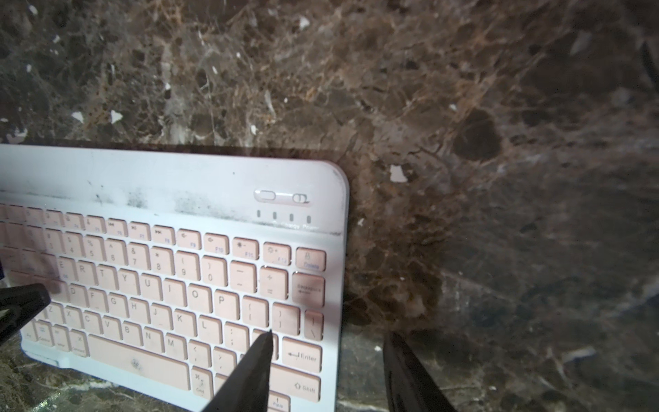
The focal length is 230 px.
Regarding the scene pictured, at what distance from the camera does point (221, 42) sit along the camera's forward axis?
101 mm

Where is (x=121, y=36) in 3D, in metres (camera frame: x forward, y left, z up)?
(0.113, 0.100, 0.080)

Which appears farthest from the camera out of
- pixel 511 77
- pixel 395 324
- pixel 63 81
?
pixel 63 81

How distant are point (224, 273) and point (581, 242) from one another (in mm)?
145

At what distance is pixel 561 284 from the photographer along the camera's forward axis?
86mm

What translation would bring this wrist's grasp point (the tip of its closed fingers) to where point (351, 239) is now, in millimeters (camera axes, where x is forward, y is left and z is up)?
(8, -11, 39)

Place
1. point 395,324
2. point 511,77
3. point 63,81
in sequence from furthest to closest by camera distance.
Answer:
point 63,81, point 395,324, point 511,77

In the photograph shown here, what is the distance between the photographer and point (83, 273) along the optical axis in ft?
0.45

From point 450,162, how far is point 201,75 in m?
0.11

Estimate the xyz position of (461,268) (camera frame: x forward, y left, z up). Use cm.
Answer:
(9.3, -5.5, -2.1)

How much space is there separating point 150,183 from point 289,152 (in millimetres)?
75

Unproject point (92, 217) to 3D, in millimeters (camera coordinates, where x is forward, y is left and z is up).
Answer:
(130, 132, -3)

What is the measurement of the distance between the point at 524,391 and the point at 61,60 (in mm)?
270

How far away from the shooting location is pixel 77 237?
5.30 inches

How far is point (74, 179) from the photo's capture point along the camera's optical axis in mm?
129

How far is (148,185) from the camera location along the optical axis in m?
0.12

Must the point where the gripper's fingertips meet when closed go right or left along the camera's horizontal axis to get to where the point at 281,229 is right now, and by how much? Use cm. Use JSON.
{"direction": "left", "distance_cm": 2.1}

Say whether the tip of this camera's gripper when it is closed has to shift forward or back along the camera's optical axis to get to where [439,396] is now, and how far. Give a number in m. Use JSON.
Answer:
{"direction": "back", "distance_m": 0.033}

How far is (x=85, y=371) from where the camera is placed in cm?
15.9

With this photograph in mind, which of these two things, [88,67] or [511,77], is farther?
[88,67]

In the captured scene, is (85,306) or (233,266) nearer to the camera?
(233,266)

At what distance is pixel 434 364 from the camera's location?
0.10 metres

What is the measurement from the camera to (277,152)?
104 mm

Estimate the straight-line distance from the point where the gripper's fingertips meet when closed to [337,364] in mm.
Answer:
23

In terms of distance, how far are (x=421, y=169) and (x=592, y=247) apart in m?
0.06

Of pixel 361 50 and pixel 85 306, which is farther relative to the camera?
pixel 85 306

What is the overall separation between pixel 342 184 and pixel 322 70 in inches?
1.71
